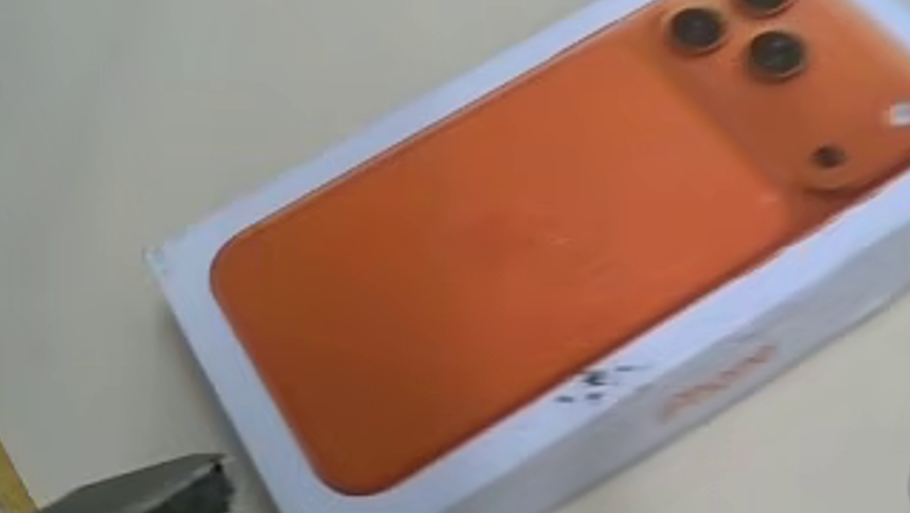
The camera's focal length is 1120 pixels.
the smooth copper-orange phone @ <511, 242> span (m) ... 0.145
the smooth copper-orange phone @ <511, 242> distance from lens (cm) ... 21.8
